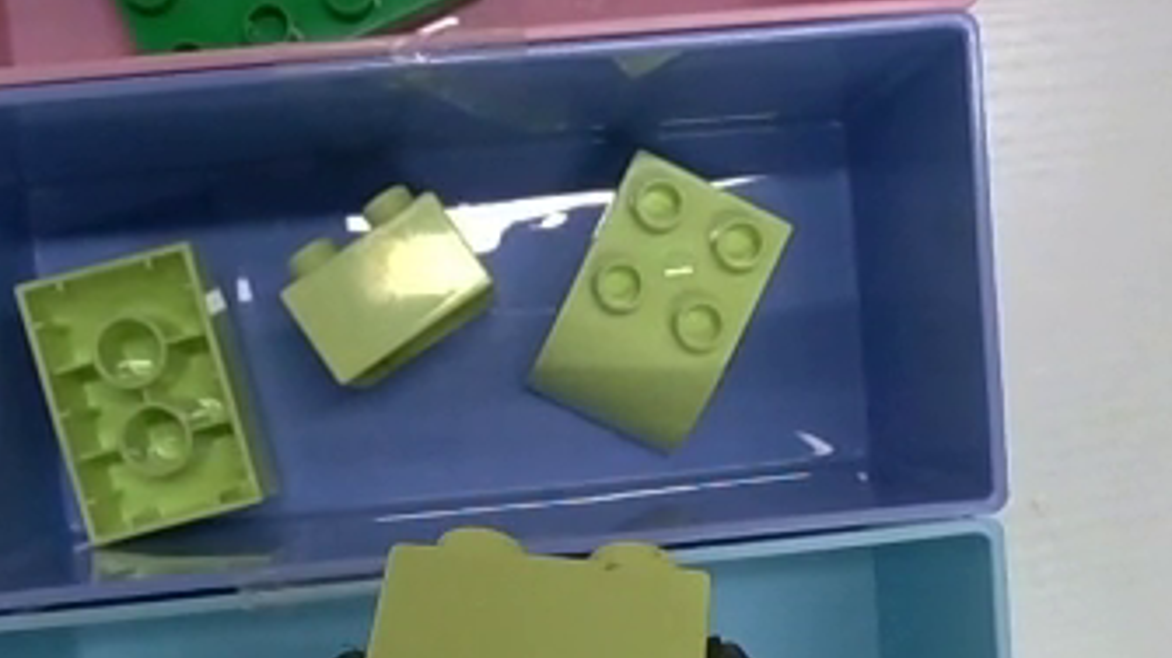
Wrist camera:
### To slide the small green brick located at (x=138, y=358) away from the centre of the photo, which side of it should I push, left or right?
Right

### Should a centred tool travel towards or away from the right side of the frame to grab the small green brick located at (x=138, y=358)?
Away from

